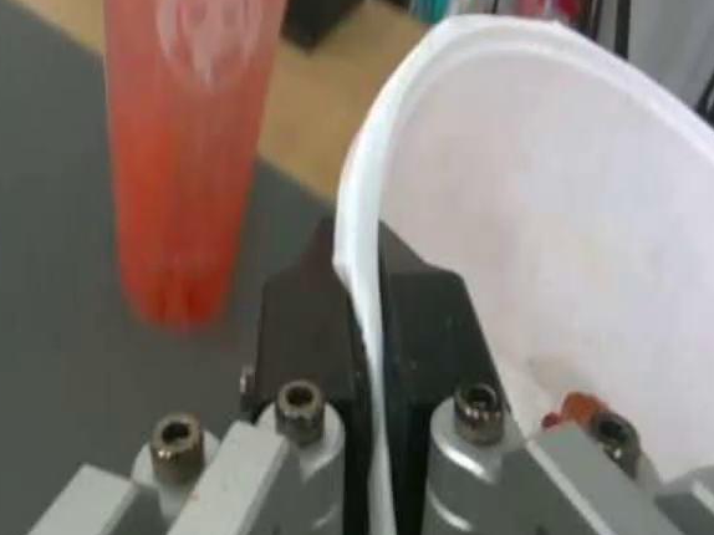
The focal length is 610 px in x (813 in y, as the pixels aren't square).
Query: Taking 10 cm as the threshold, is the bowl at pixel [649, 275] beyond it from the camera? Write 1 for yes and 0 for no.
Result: 1
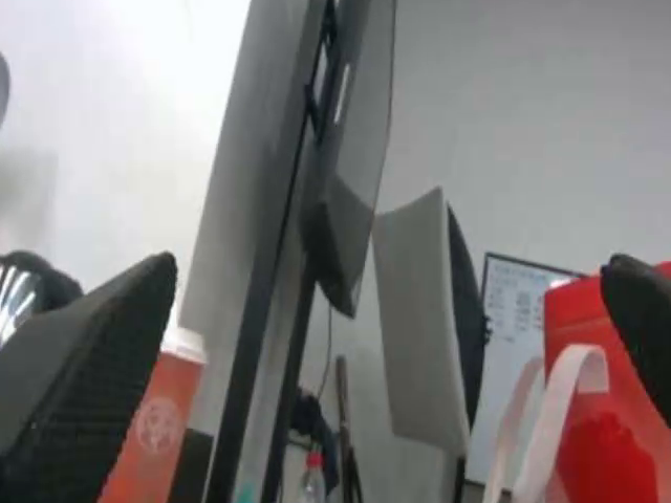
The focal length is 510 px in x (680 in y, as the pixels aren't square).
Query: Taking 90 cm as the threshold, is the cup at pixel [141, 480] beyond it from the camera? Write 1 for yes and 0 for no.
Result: 0
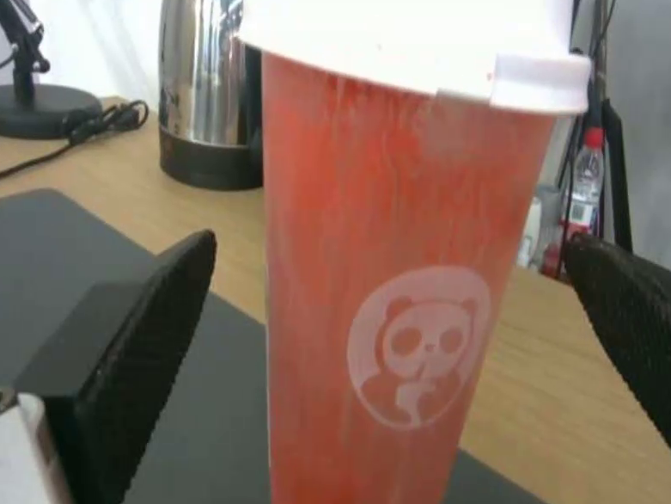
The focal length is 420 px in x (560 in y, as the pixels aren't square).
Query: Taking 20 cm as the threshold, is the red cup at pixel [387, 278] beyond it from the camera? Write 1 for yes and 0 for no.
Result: 0
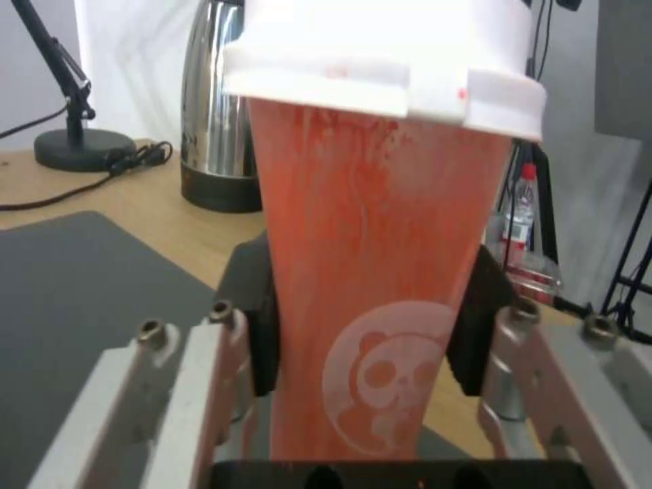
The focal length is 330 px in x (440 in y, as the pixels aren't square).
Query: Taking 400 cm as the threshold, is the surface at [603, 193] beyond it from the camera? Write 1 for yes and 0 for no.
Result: 0
